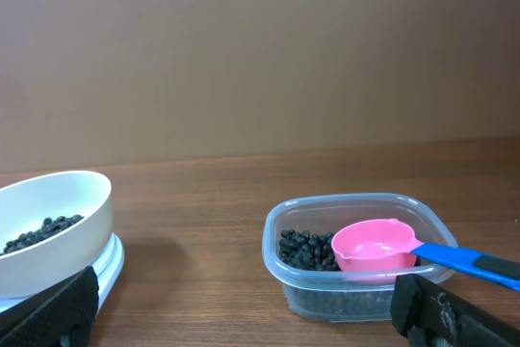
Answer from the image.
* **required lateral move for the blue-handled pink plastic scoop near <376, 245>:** Right.
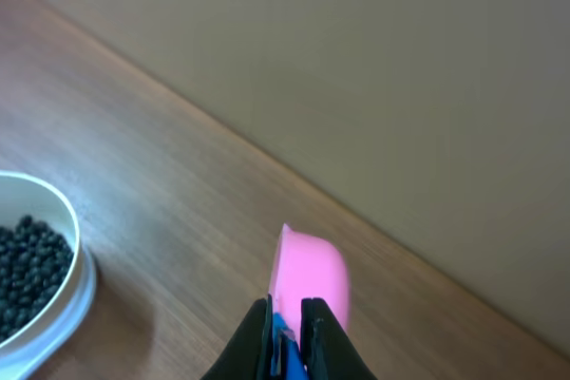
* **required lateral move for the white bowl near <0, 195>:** Left.
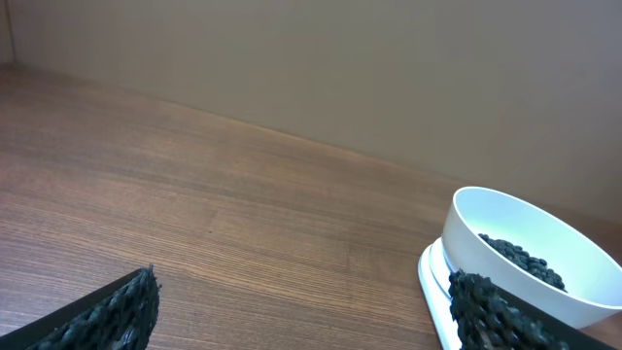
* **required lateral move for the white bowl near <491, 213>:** Right.
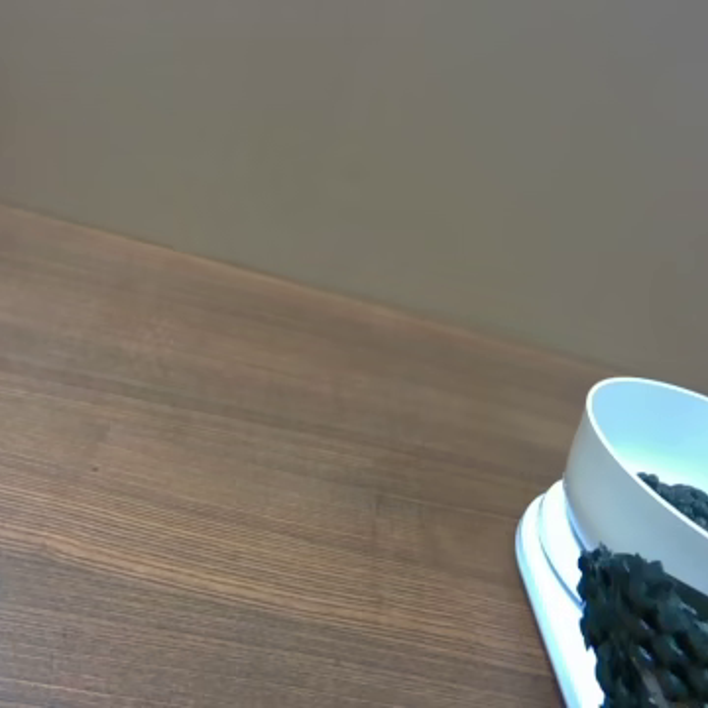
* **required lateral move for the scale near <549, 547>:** Right.
